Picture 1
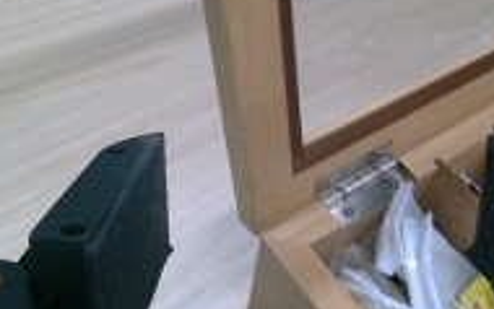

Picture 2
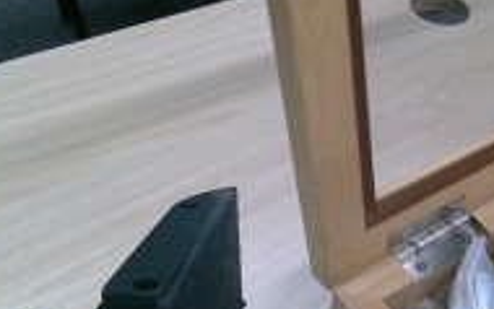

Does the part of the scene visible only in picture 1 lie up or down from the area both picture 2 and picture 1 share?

Down

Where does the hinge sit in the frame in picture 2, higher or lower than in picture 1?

Lower

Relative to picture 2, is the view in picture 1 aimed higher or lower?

Lower

